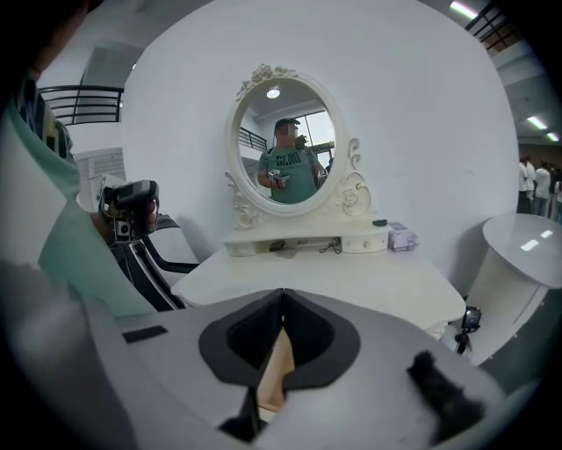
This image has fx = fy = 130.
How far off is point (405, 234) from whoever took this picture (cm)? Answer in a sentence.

It's roughly 36.8 cm from the lens.

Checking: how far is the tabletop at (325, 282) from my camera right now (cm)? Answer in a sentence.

It's roughly 36.6 cm from the lens.

